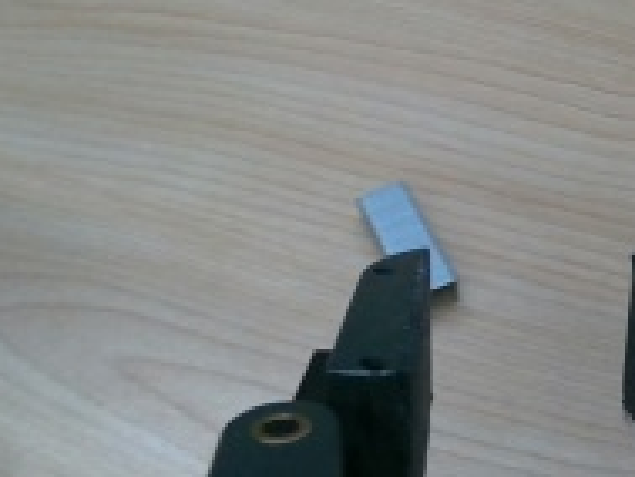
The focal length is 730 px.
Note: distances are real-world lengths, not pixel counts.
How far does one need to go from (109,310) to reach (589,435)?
0.120 metres

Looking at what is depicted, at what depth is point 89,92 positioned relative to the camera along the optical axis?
9.75 inches

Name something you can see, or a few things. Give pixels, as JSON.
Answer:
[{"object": "small grey strip", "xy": [408, 233]}]

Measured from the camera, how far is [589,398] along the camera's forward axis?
0.153m

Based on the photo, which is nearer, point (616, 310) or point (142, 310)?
point (616, 310)

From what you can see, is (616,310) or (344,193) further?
(344,193)

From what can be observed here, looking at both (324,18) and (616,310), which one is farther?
(324,18)

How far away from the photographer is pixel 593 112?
0.204 meters

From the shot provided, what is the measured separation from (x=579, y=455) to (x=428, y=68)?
0.130m

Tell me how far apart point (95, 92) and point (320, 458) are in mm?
204

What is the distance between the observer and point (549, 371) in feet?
0.520

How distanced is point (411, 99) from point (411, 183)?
3.4cm

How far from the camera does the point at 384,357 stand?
0.248 ft

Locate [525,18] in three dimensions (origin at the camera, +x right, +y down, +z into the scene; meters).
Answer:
(0.069, -0.073, 0.235)

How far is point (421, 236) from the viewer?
17.6 centimetres

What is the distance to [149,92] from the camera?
0.243 metres

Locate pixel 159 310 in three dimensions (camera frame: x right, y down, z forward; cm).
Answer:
(-3.7, 1.8, 19.1)

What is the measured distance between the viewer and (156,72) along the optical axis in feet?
0.815
